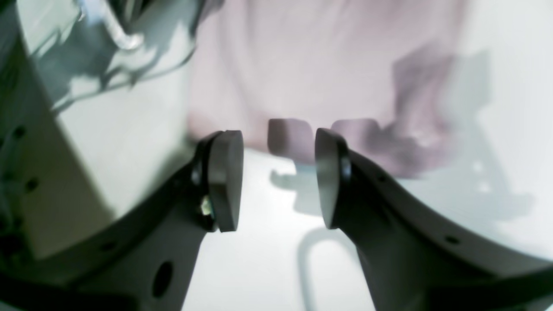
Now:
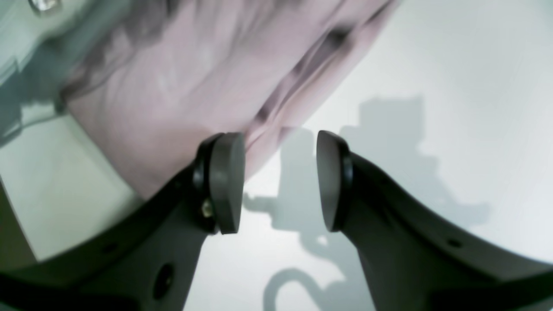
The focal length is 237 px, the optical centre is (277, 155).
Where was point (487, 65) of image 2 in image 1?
out of view
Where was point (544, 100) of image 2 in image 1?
out of view
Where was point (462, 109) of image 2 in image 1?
out of view
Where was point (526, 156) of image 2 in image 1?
out of view
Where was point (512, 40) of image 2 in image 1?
out of view
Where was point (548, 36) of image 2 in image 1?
out of view
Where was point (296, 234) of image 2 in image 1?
hidden
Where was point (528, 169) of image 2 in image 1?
out of view
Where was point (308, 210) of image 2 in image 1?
hidden
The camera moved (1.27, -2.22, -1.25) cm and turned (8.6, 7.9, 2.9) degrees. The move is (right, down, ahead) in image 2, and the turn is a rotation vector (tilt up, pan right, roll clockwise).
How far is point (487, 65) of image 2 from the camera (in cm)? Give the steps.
Same point in image 1: out of view, so can't triangulate
Depth by eye ≈ 17.1 cm
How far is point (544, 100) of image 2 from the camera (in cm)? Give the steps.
Same point in image 1: out of view, so can't triangulate
Depth by eye ≈ 16.7 cm
